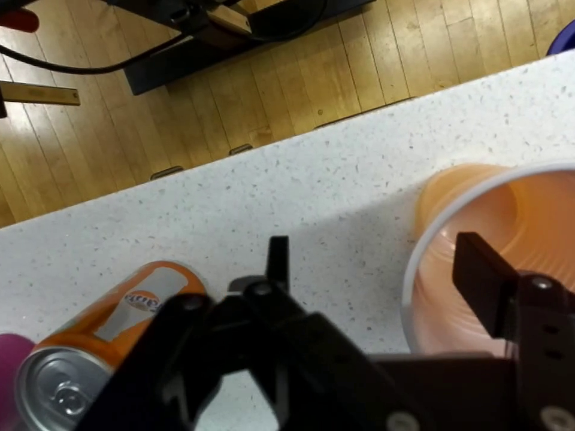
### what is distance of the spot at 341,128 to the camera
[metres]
0.259

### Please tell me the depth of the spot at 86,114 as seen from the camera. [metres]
1.341

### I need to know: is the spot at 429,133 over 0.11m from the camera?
yes

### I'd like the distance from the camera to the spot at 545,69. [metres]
0.235

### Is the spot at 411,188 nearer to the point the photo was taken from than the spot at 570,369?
no

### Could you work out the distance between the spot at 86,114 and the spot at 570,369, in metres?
1.463

